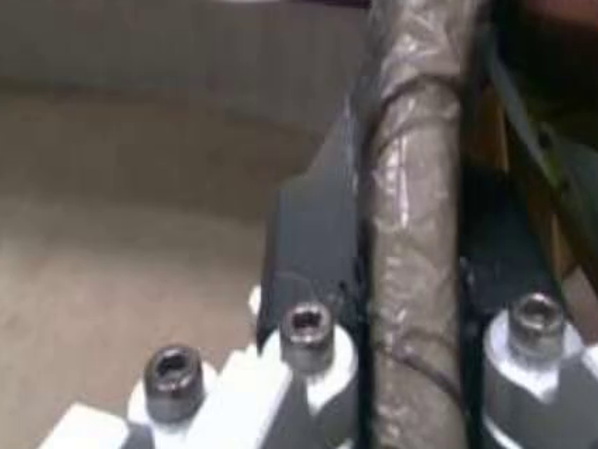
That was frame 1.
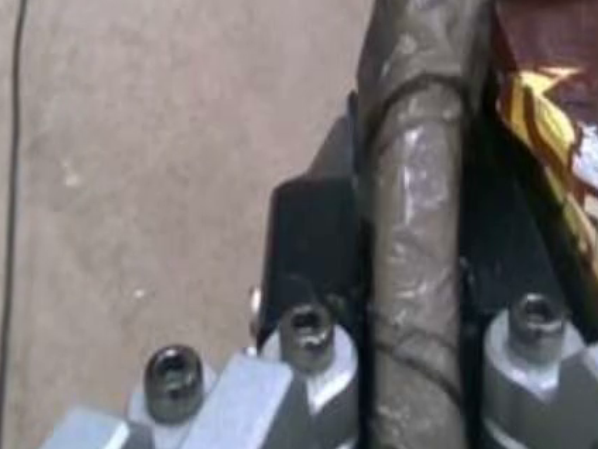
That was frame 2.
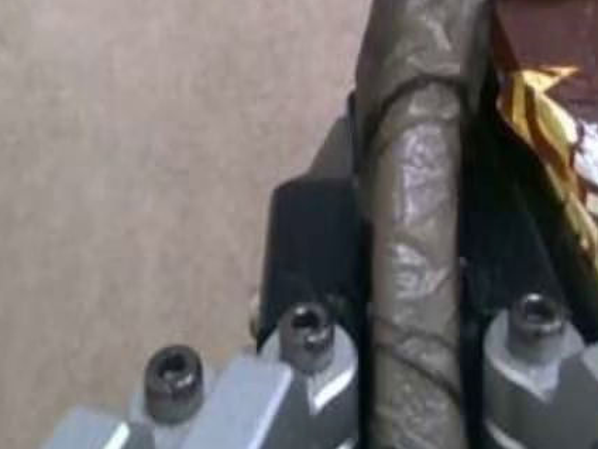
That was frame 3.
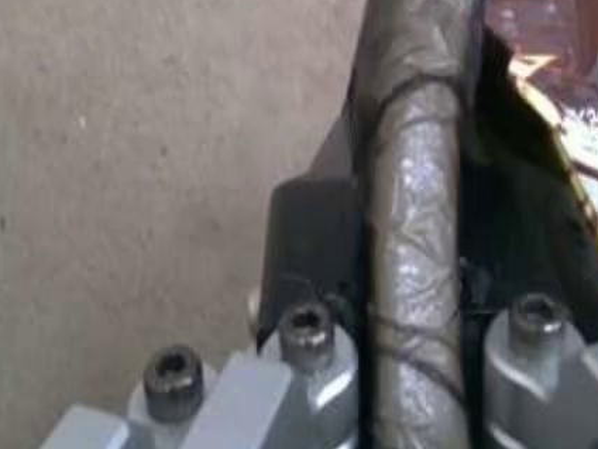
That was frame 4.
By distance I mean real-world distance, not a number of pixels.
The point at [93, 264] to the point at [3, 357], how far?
6.0 cm
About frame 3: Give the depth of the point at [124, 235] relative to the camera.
60.2 cm
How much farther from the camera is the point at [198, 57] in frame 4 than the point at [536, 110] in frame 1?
28.8 cm
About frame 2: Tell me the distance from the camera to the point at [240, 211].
65.9 cm
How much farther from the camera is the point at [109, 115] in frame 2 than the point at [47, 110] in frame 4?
29.2 cm
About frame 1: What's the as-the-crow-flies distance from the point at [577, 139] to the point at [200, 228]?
56.4 cm
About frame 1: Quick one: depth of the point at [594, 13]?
12.8 cm
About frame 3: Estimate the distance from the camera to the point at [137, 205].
61.6 cm
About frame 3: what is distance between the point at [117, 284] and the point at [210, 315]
8.1 cm
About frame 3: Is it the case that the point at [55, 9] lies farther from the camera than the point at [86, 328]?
yes
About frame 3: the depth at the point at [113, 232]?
60.2 cm
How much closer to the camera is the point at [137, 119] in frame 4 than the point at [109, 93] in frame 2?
30.1 cm
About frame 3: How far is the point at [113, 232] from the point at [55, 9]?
24.9 cm
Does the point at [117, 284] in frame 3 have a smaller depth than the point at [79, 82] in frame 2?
yes
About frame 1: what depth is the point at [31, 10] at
74.2 cm
